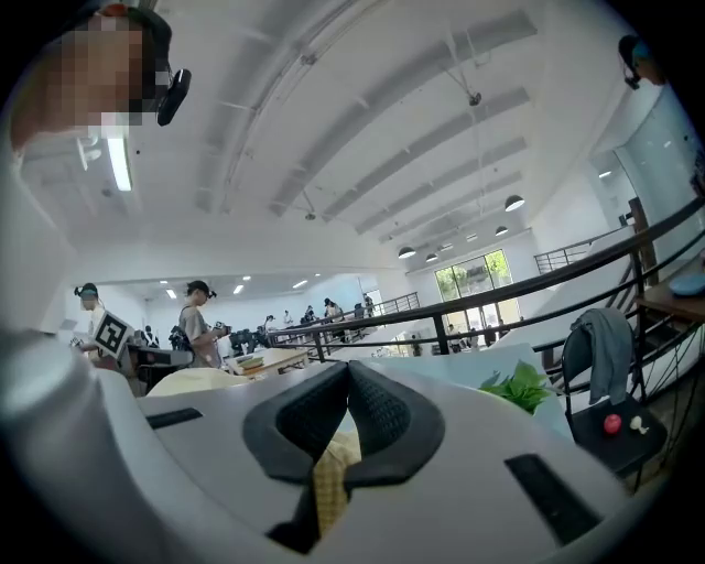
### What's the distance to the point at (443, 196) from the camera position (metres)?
4.31 m

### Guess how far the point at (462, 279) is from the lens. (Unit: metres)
5.85 m

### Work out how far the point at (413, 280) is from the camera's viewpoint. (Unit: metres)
6.56 m

